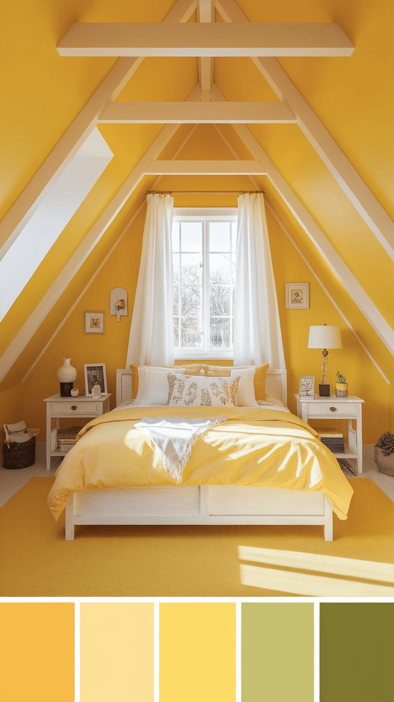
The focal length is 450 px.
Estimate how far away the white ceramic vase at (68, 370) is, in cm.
403.1
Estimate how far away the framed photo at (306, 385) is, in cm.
396.7
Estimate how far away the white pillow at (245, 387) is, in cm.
381.4
